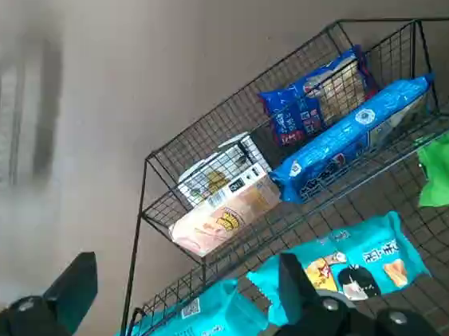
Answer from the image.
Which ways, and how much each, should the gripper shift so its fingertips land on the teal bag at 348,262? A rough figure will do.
Travel 0.11 metres to the right, 0.03 metres down and 0.06 metres forward.
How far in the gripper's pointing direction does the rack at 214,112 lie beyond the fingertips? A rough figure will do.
0.44 metres.
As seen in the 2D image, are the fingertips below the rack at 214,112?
Yes.
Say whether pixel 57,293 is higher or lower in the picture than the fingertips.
In the picture, pixel 57,293 appears lower than the fingertips.
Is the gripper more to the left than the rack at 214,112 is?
yes
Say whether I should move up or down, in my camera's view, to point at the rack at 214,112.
Up in the wrist-cam view.
